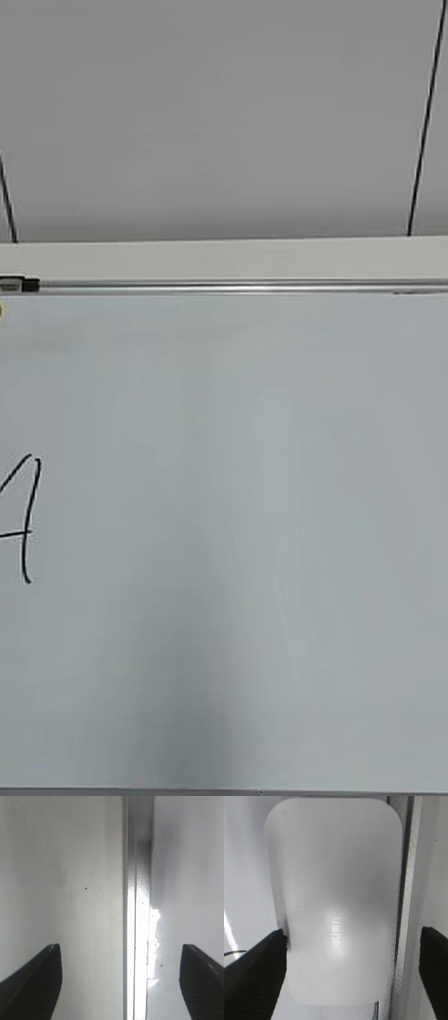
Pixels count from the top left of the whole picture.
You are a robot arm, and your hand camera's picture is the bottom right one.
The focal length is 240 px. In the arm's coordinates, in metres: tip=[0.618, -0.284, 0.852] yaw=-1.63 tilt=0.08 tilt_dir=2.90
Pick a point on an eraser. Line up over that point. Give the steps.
Eraser: pixel (337, 904)
Spot straight below the gripper: (352, 932)
Offset right in the picture: about -0.009 m
Offset up in the picture: about 0.017 m
Picture right, in the arm's axes = (cos(yaw), sin(yaw)) = (cos(-1.63), sin(-1.63)) = (-0.059, -0.998)
Picture up, in the arm's axes = (-sin(yaw), cos(yaw)) = (0.998, -0.059)
Move = offset right * picture right + offset up * picture up = -0.009 * (-0.059, -0.998) + 0.017 * (0.998, -0.059) = (0.017, 0.008) m
Target = tip + move = (0.618, -0.284) + (0.017, 0.008) = (0.635, -0.276) m
Length of the move = sqrt(0.017^2 + 0.008^2) = 0.019 m
Lined up before moving (within 0.02 m)? 0.019 < 0.02, so yes
